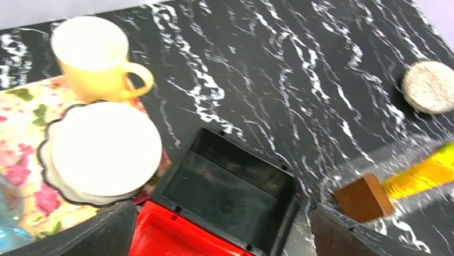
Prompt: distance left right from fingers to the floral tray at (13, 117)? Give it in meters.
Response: left 0.282 metres

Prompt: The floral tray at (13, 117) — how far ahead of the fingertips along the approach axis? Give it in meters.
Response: approx. 0.229 metres

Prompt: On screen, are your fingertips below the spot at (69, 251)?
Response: no

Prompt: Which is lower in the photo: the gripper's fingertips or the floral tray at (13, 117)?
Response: the gripper's fingertips

